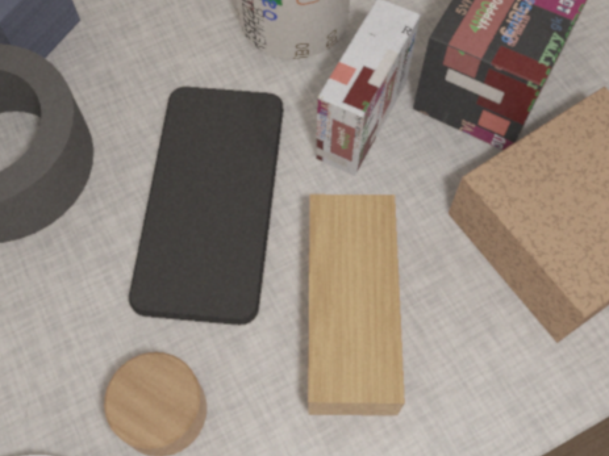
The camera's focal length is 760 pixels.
<question>how far apart the cylinder located at (155, 404) and the box located at (365, 86)
Use a full sentence.</question>
<answer>The vector from the cylinder located at (155, 404) to the box located at (365, 86) has a length of 20.4 cm.</answer>
<question>Nearer to camera: point (178, 33), or point (70, 335)? Use a full sentence.</question>
<answer>For point (178, 33) versus point (70, 335), closer to the camera is point (70, 335).</answer>
<question>Based on this photo, what's the distance between point (70, 335) and point (351, 196)? Use a full sentence.</question>
<answer>Measured in 3D, the distance from point (70, 335) to point (351, 196) is 18.0 cm.</answer>
<question>I'd like the distance from the camera to the box located at (365, 86). Use a full sentence.</question>
<answer>From the lens, the box located at (365, 86) is about 42.5 cm away.</answer>
<question>Tell me how far into the scene the cylinder located at (155, 404) sits, measured from the camera. Use a full sentence.</question>
<answer>Along the camera's viewing axis, the cylinder located at (155, 404) is 39.1 cm out.</answer>
<question>What's the 3D distance point (1, 53) to point (24, 187)? Use a full sentence.</question>
<answer>Measured point to point, point (1, 53) and point (24, 187) are 9.6 cm apart.</answer>
